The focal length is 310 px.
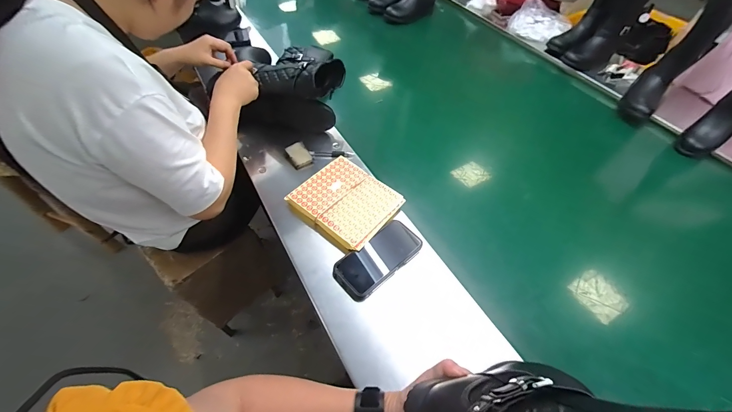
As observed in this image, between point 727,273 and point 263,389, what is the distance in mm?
1220

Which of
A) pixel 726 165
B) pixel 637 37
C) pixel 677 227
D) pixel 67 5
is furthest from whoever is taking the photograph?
pixel 637 37

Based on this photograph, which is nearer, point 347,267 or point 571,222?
point 347,267

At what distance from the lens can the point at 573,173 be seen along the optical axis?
1121 mm

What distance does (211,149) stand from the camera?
589 mm

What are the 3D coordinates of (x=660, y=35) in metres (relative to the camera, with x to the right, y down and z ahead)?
(1.267, -0.734, 1.329)

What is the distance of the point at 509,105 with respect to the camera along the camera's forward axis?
1370mm

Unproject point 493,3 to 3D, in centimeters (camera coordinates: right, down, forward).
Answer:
(53.6, -84.9, 129.5)

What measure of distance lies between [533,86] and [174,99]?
122.7cm

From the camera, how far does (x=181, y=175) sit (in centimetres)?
49.6

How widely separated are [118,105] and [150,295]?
5.888 feet

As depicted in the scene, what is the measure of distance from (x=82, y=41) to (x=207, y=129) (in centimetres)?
24.6

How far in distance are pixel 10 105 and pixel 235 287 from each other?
692 millimetres

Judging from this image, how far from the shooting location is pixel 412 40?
4.935 feet

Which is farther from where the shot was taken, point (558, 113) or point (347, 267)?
point (558, 113)

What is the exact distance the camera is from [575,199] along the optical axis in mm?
1152

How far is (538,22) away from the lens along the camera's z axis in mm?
1182

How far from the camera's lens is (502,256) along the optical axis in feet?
2.00

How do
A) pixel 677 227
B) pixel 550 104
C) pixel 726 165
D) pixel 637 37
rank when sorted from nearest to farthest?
1. pixel 726 165
2. pixel 677 227
3. pixel 550 104
4. pixel 637 37

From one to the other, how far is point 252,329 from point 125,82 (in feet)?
3.35

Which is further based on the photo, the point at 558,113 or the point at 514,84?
the point at 514,84

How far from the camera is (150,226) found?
61.3cm

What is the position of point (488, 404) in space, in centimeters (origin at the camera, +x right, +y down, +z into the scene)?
(9.8, 16.0, 24.8)
